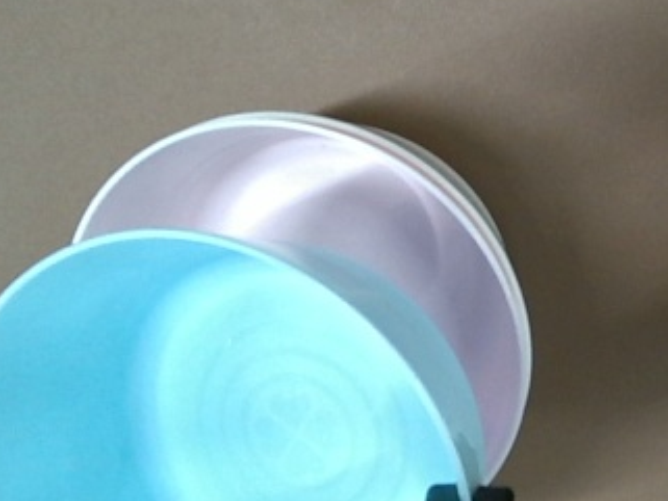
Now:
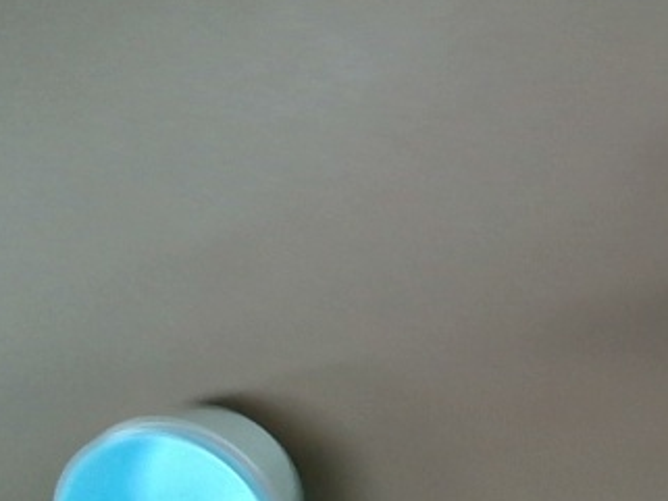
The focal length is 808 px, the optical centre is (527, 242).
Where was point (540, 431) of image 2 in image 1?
out of view
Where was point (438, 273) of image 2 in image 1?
out of view
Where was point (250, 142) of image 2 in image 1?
out of view
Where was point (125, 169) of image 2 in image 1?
out of view
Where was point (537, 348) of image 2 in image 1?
out of view
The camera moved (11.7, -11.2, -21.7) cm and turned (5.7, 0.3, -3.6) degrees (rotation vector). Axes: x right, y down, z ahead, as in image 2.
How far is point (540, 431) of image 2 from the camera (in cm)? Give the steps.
Same point in image 1: out of view, so can't triangulate
Depth by eye ≈ 43.0 cm
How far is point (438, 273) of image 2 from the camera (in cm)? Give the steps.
Same point in image 1: out of view, so can't triangulate
Depth by eye ≈ 41.9 cm
